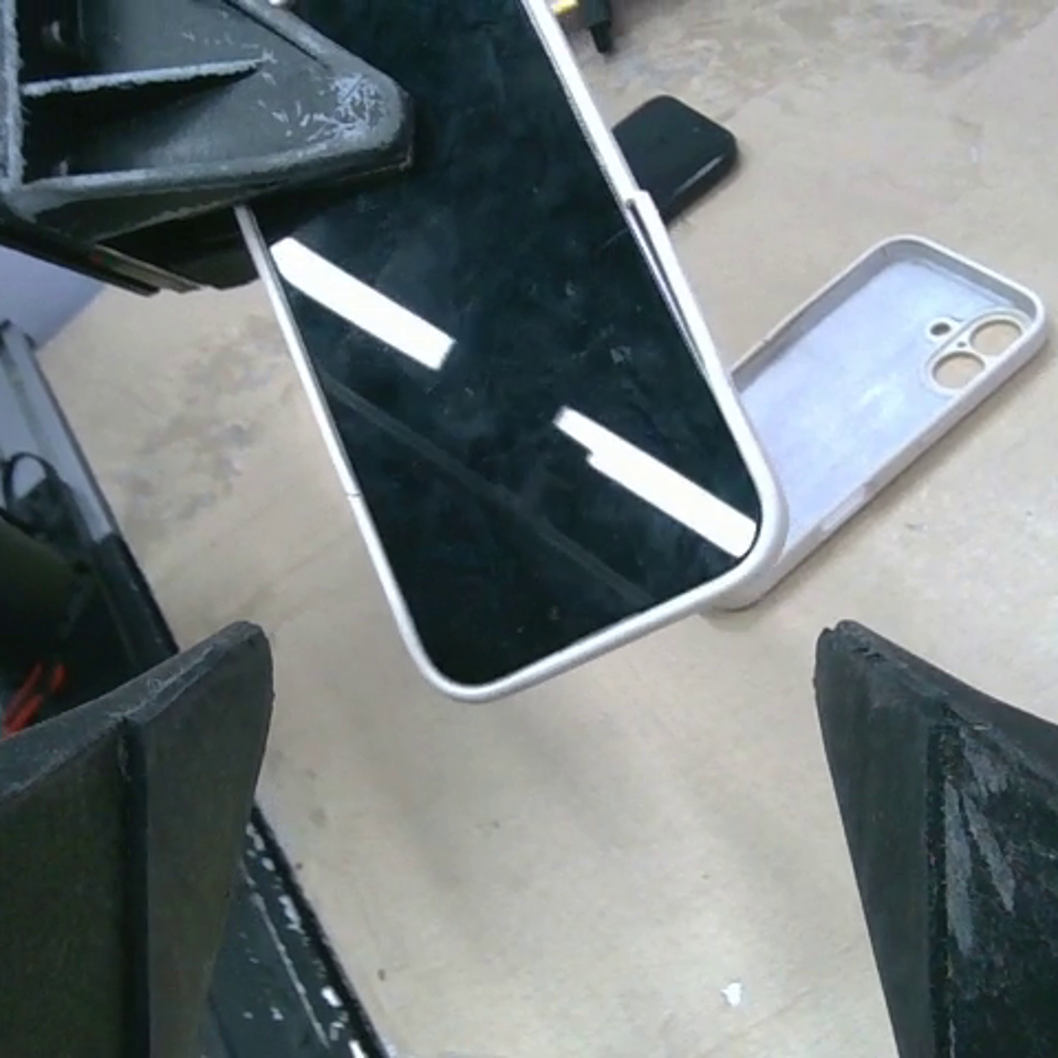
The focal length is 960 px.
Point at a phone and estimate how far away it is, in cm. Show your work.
Location: (552, 463)
Edges: (310, 387), (668, 243)
Size in the image = √((668 − 310)² + (387 − 243)²) = 386 px
Real size ≈ 7.5 cm
Distance = focal length × real size / size in the image = 960 × 7.5 / 386 = 18.7 cm
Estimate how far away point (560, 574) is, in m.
0.170
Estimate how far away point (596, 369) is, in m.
0.168
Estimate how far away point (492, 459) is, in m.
0.175
